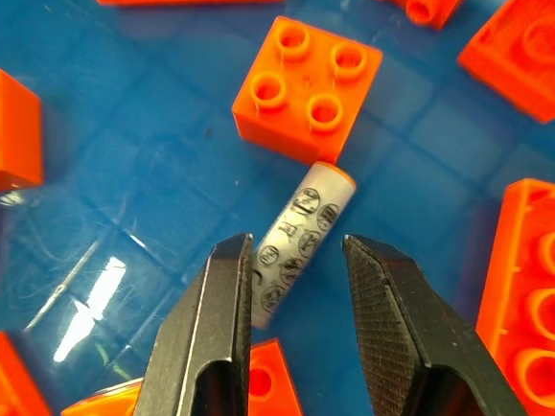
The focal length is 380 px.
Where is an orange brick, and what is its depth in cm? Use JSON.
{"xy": [302, 95], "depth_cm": 10.8}
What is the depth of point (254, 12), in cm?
13.4
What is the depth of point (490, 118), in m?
0.12
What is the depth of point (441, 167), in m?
0.12
